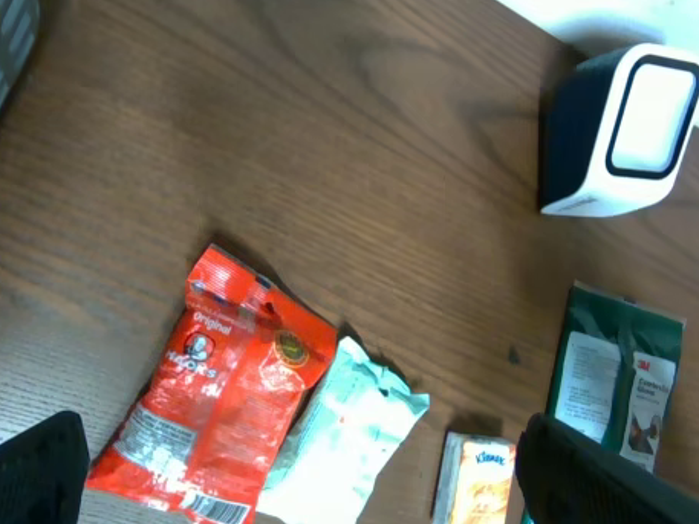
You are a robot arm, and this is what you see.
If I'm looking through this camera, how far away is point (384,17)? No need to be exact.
About 39 cm.
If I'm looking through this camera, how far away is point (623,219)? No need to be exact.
About 48 cm.
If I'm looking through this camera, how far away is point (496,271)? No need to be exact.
About 42 cm.
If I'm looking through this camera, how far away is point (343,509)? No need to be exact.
About 34 cm.
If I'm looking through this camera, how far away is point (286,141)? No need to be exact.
About 35 cm.
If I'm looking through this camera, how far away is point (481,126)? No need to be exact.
About 42 cm.
